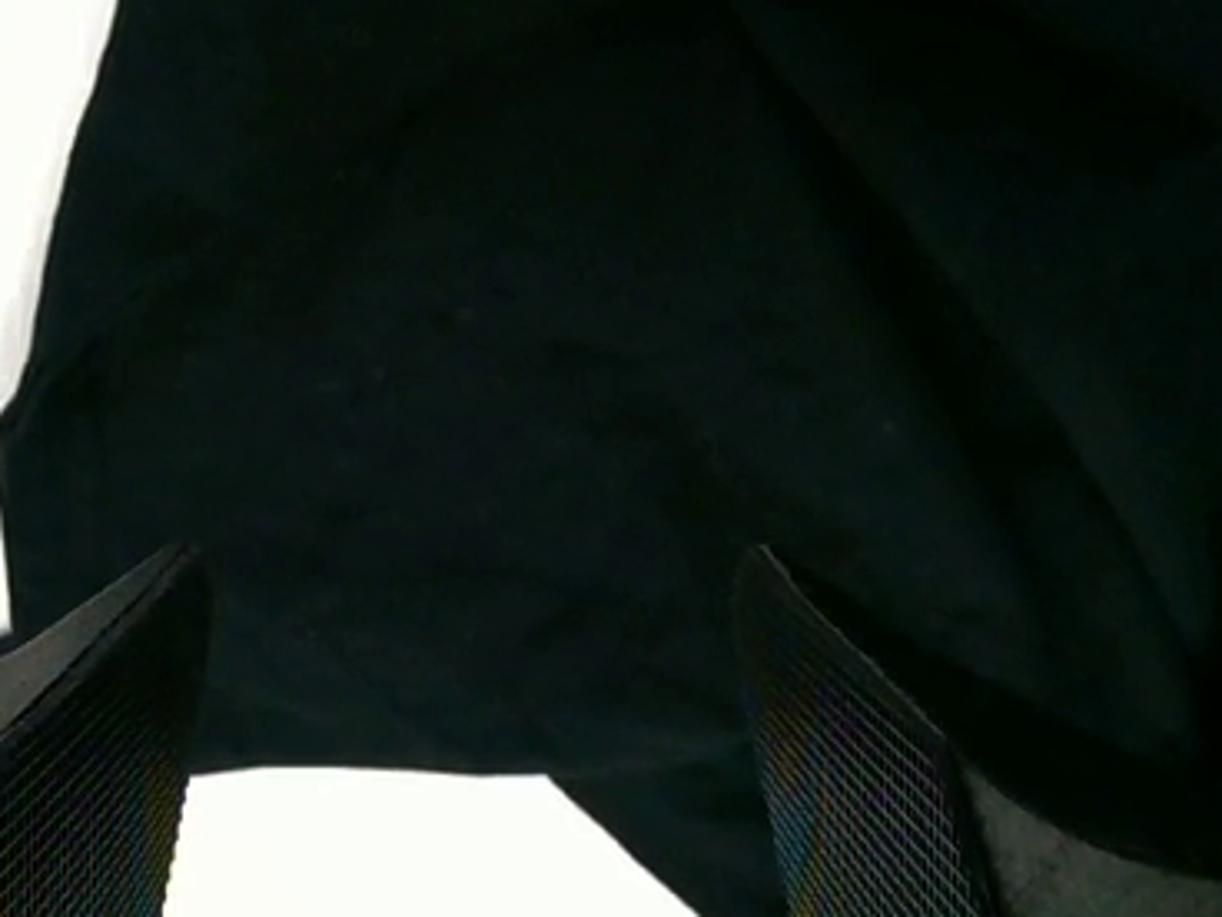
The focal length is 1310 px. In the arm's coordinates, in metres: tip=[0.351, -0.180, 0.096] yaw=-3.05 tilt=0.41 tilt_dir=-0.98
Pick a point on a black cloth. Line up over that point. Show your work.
Black cloth: pixel (898, 101)
Going straight down, the gripper lands at: (569, 308)
Gap right in the picture ≈ 0.047 m
Gap up in the picture ≈ 0.039 m
Picture right, in the arm's axes = (cos(yaw), sin(yaw)) = (cos(-3.05), sin(-3.05)) = (-0.996, -0.091)
Picture up, in the arm's axes = (-sin(yaw), cos(yaw)) = (0.091, -0.996)
Move = gap right · picture right + gap up · picture up = 0.047 · (-0.996, -0.091) + 0.039 · (0.091, -0.996) = (-0.043, -0.043) m
Goal = tip + move = (0.351, -0.180) + (-0.043, -0.043) = (0.308, -0.223) m
Distance to move = √((-0.043)² + (-0.043)²) = 0.061 m
Lined up to begin with (within 0.02 m)? 0.061 ≥ 0.02, so no
